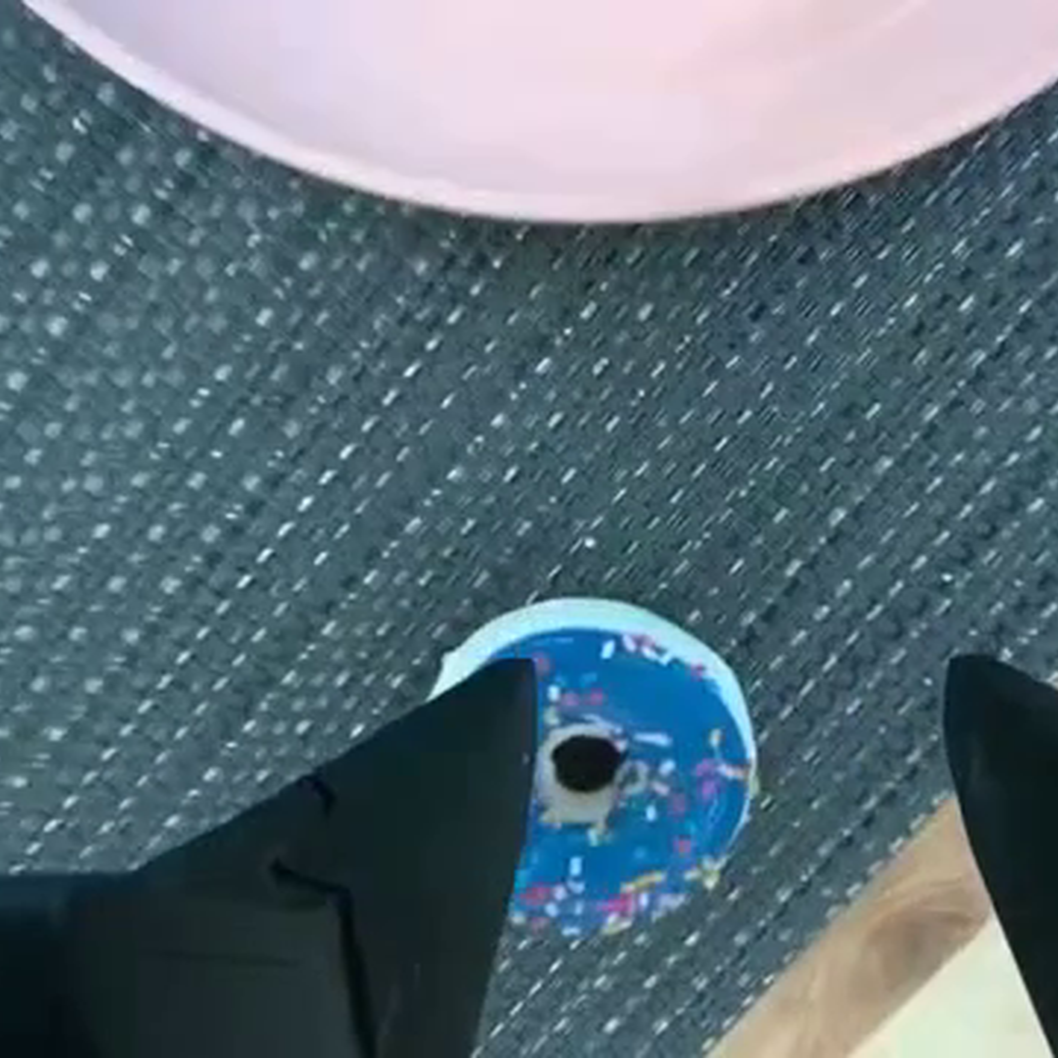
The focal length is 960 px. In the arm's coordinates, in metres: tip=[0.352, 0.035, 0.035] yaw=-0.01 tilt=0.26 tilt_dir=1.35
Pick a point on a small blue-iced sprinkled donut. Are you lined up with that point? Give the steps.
Small blue-iced sprinkled donut: pixel (601, 768)
Where the gripper would land: (722, 653)
Gap right in the image: about -0.018 m
Gap up in the image: about -0.016 m
Image right, in the arm's axes = (cos(yaw), sin(yaw)) = (cos(-0.01), sin(-0.01)) = (1.000, -0.010)
Image up, in the arm's axes = (-sin(yaw), cos(yaw)) = (0.010, 1.000)
Move = gap right * image right + gap up * image up = -0.018 * (1.000, -0.010) + (-0.016) * (0.010, 1.000) = (-0.018, -0.016) m
New position = tip + move = (0.352, 0.035) + (-0.018, -0.016) = (0.334, 0.019) m
Length of the move = sqrt((-0.018)^2 + (-0.016)^2) = 0.024 m
Lined up (within 0.02 m)? 0.024 >= 0.02, so no
